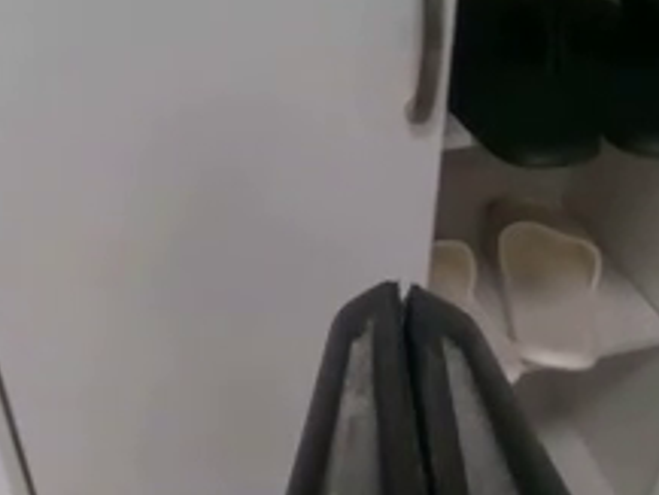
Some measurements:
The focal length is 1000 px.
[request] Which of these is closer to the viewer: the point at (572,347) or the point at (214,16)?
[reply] the point at (214,16)
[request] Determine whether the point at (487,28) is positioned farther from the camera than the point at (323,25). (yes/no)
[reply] yes
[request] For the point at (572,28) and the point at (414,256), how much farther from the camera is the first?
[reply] 102 millimetres
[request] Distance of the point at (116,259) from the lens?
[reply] 443 millimetres
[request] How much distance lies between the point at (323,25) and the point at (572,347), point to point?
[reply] 340 millimetres
